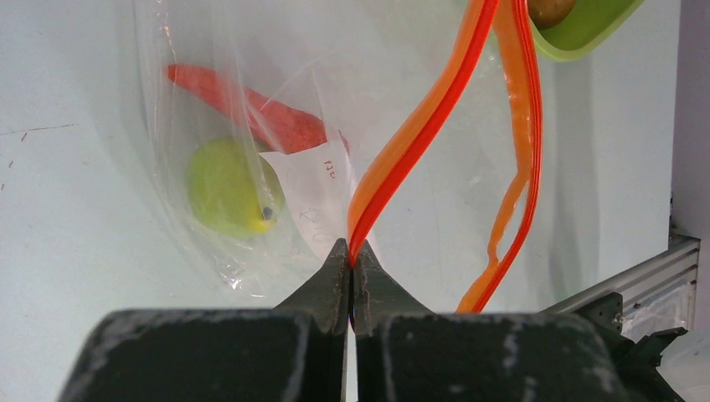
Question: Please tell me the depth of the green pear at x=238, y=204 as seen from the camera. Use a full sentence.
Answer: Looking through the camera, the green pear at x=238, y=204 is about 0.291 meters away.

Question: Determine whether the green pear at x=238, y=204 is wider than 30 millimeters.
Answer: yes

